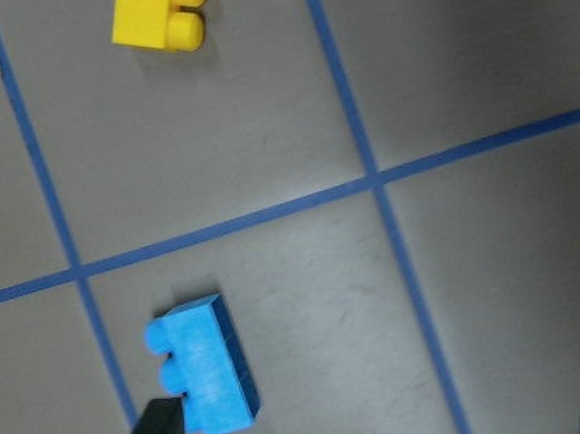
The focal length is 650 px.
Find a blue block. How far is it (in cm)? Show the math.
Pixel: (207, 368)
Opposite edges: (179, 307), (225, 432)
Size in the image = √((225 - 179)² + (432 - 307)²) = 133 px
Actual size ≈ 9.7 cm
Depth = focal length × actual size / size in the image = 650 × 9.7 / 133 = 47.4 cm
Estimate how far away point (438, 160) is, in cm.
47.7
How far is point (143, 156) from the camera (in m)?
0.492
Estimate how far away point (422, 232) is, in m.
0.482
